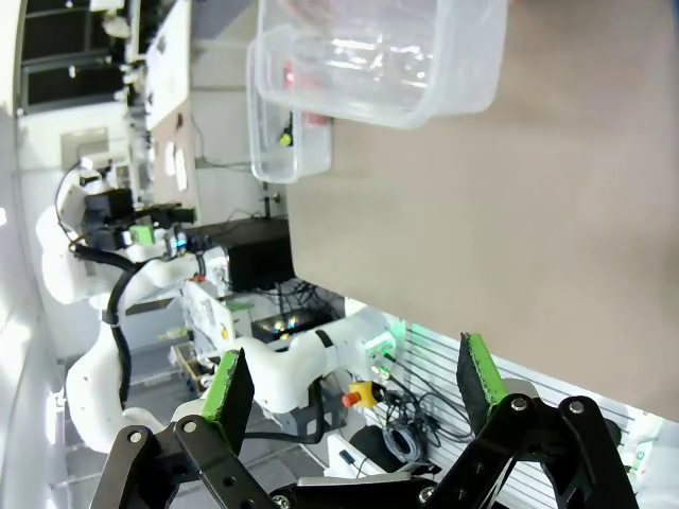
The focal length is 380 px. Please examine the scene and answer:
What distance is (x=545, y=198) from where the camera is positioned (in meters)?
0.449

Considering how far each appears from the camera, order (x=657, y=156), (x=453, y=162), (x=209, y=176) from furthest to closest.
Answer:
1. (x=209, y=176)
2. (x=453, y=162)
3. (x=657, y=156)

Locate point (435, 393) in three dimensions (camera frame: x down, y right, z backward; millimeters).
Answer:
(318, 230, -878)

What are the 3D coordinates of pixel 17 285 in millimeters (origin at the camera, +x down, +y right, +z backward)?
(274, -3765, -3380)

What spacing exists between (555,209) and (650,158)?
147 millimetres

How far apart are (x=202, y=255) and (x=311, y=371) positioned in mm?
1317

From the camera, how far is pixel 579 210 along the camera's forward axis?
1.356 ft

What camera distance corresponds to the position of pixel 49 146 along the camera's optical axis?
361.9cm

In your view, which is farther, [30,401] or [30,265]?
[30,265]

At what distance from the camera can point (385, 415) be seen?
1.054 m

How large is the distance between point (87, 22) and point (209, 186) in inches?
116.76

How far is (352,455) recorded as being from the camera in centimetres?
106.0

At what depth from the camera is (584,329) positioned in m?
0.434

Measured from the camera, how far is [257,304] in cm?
273.3

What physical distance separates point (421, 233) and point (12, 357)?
13.770 ft

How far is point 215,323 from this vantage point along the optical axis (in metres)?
2.013

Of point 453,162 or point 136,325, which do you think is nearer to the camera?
point 453,162

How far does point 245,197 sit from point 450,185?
2.721 m

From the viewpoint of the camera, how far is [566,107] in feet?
1.289

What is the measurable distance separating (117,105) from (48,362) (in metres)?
3.361

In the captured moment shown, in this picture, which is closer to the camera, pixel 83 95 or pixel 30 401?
pixel 30 401

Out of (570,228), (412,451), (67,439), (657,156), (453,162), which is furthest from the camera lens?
(67,439)

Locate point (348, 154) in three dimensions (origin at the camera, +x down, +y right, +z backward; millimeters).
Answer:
(-217, 17, -758)
